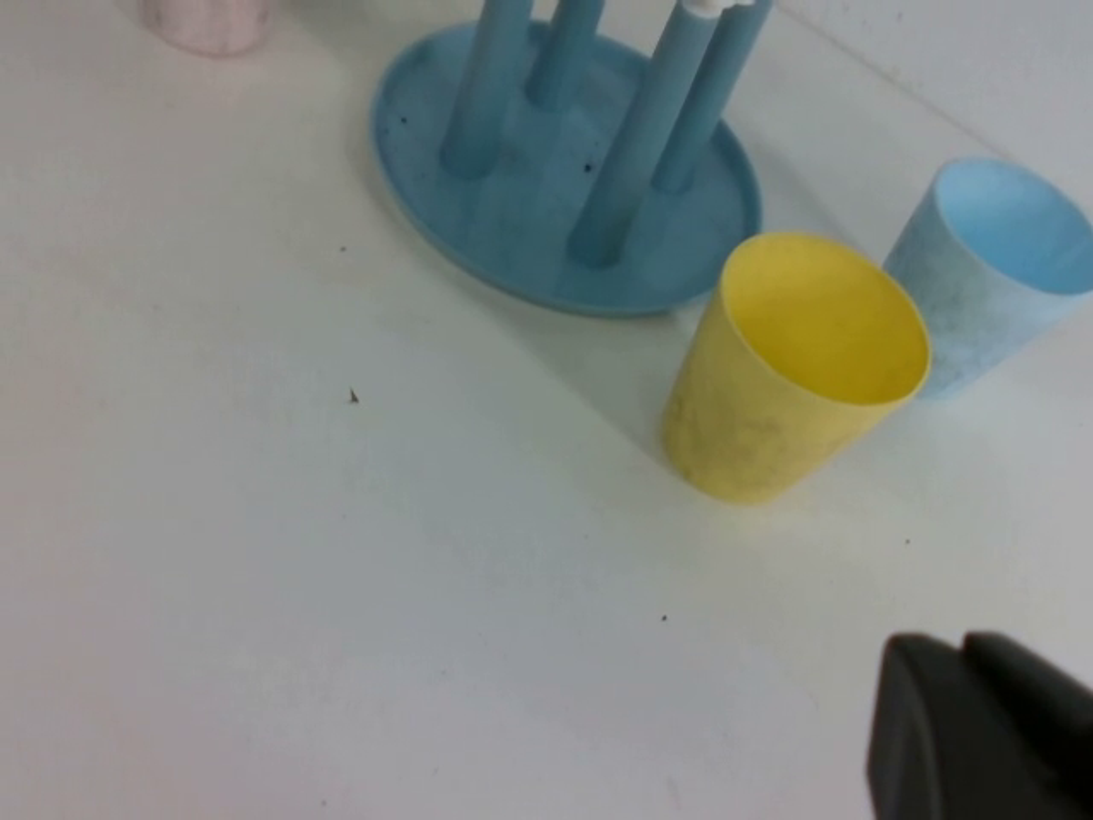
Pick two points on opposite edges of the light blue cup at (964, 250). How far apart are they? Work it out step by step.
Actual size ~ 7.2 cm
Endpoints: (925, 196), (1029, 341)
Apparent size = sqrt((1029 - 925)**2 + (341 - 196)**2) = 178 px
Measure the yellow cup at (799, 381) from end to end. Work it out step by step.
Actual size ~ 10.0 cm
Endpoints: (749, 501), (856, 251)
Apparent size = sqrt((856 - 749)**2 + (501 - 251)**2) = 272 px
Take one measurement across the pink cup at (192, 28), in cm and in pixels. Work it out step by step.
Actual size ~ 4.9 cm
Endpoints: (151, 28), (267, 28)
Apparent size = 267 - 151 = 116 px
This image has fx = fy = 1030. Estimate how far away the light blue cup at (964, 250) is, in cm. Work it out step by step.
Depth = focal length * actual size / apparent size = 1030 * 7.2 / 178 = 41.7 cm
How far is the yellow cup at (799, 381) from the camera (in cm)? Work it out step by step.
Depth = focal length * actual size / apparent size = 1030 * 10.0 / 272 = 37.9 cm
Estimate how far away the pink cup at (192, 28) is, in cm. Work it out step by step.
Depth = focal length * actual size / apparent size = 1030 * 4.9 / 116 = 43.5 cm
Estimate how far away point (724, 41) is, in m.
0.44
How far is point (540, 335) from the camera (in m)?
0.43
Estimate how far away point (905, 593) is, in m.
0.41
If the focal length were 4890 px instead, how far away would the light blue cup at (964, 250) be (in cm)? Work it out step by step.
Depth = focal length * actual size / apparent size = 4890 * 7.2 / 178 = 197.8 cm
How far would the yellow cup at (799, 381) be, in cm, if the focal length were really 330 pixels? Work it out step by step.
Depth = focal length * actual size / apparent size = 330 * 10.0 / 272 = 12.1 cm
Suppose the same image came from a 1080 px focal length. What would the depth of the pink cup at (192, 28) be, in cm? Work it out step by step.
Depth = focal length * actual size / apparent size = 1080 * 4.9 / 116 = 45.6 cm
